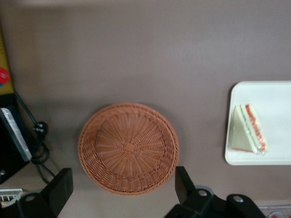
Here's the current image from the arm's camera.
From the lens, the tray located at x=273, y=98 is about 525 millimeters away.
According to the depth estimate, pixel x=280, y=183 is 591 millimeters from the camera.
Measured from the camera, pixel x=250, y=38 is 488 millimeters away.
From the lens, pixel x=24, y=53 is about 501 millimeters away.
